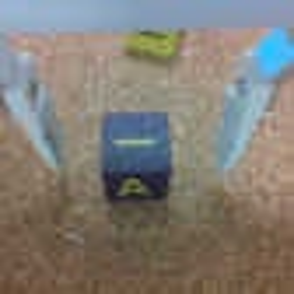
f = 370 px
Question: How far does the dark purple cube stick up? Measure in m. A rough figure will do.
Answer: 0.04 meters.

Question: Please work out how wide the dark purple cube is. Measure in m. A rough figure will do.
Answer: 0.03 meters.

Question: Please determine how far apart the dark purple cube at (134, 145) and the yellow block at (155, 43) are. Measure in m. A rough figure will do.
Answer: 0.10 meters.

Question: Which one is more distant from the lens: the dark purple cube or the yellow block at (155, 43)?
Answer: The yellow block.

